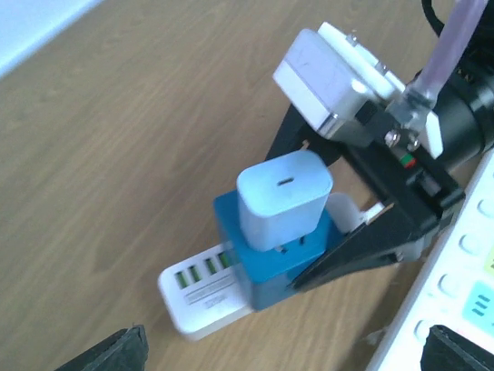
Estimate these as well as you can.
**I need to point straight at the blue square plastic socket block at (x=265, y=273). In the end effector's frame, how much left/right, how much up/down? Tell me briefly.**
It's 8mm left and 35mm down.

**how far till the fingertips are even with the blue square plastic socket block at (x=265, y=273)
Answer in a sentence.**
Measured along the approach axis, the fingertips are short of the blue square plastic socket block at (x=265, y=273) by 90mm.

